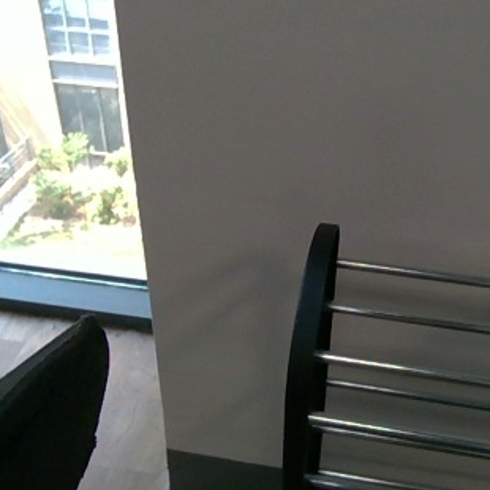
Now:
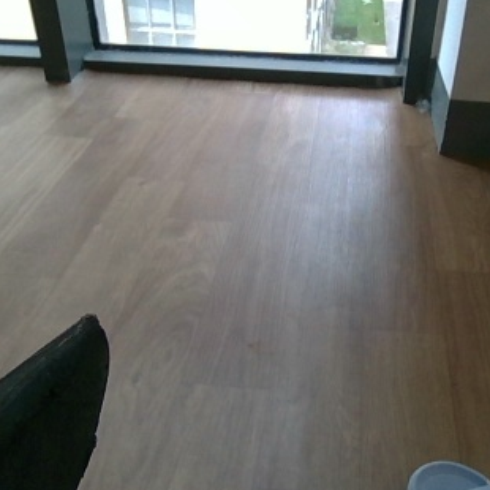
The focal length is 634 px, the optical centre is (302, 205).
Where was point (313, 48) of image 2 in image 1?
hidden
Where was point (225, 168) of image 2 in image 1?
hidden
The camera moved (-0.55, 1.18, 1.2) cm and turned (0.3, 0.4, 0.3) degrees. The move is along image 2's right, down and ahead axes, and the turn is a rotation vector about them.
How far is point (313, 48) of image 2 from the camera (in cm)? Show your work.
Match in image 1: hidden, so can't triangulate
Depth by eye ≈ 176.3 cm
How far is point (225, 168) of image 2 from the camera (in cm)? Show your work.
Match in image 1: hidden, so can't triangulate
Depth by eye ≈ 117.6 cm
